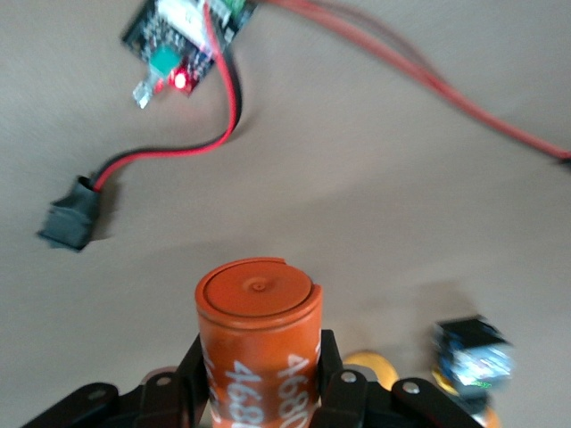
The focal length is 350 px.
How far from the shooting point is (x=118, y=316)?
0.678ft

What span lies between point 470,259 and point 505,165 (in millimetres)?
61

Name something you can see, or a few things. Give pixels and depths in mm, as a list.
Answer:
- cylinder [259, 344]: 103 mm
- circuit board [184, 37]: 145 mm

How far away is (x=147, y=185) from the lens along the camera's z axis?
177 mm

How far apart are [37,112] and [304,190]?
5.20 inches

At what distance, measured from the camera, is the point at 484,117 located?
180 millimetres

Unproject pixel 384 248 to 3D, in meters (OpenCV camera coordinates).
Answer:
(0.058, 0.018, 0.206)

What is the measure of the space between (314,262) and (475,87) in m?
0.126

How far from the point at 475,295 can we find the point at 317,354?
159 millimetres

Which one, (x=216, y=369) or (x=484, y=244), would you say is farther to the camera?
(x=484, y=244)

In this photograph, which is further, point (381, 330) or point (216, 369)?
point (381, 330)

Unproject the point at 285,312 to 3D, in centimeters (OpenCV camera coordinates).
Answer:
(-0.1, 2.9, 10.7)

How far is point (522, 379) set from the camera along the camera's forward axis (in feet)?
0.878

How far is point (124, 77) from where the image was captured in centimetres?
15.5

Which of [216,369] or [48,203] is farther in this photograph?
[48,203]

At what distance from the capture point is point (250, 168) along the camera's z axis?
179 mm

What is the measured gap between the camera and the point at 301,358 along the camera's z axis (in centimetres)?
11.1

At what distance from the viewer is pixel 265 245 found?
0.648ft
